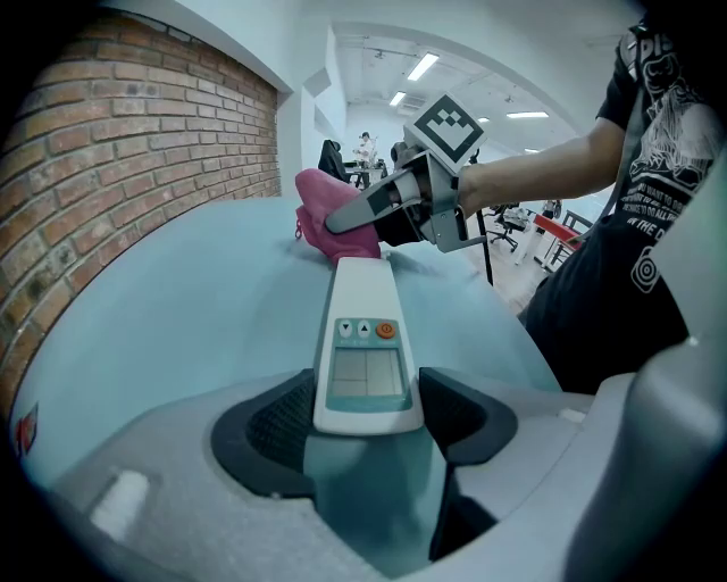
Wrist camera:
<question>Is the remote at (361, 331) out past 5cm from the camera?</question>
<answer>Yes</answer>
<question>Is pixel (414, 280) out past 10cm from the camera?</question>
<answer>Yes</answer>
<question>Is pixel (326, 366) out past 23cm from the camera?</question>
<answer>No</answer>
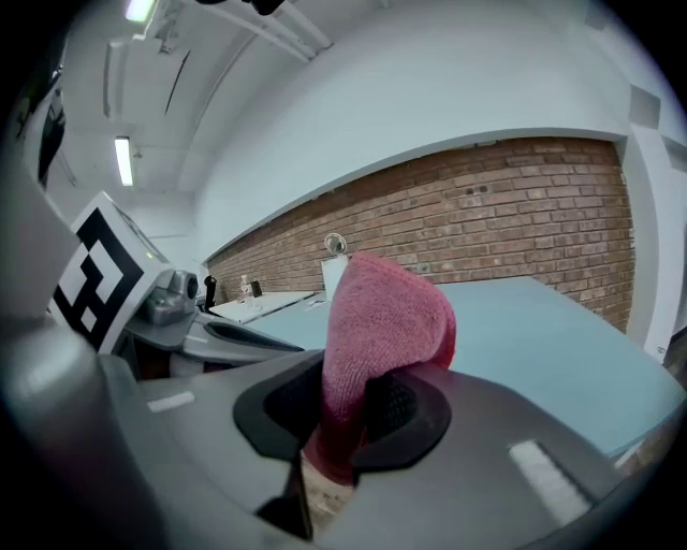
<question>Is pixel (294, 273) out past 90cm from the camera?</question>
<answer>Yes</answer>
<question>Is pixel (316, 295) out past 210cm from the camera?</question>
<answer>No</answer>
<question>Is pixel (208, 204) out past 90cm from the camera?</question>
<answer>Yes</answer>
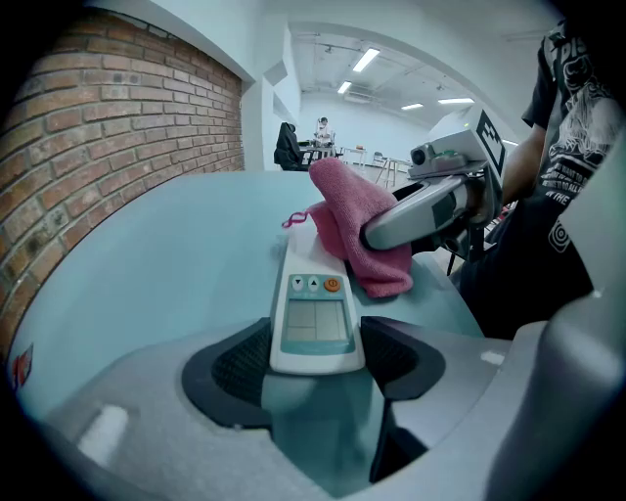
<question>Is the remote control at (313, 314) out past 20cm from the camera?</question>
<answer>No</answer>
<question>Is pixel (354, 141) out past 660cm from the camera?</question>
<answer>No</answer>
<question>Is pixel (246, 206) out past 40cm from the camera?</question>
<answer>No</answer>
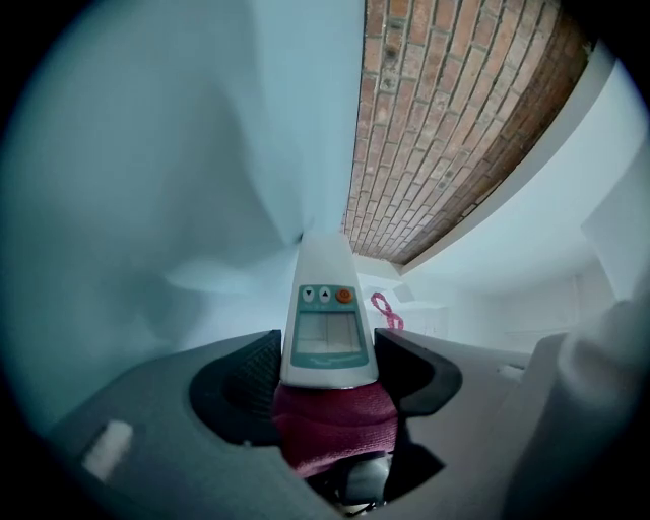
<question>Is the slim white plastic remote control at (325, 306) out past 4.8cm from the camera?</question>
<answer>Yes</answer>
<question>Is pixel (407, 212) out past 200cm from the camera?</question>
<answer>No</answer>
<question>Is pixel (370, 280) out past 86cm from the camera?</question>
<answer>Yes</answer>
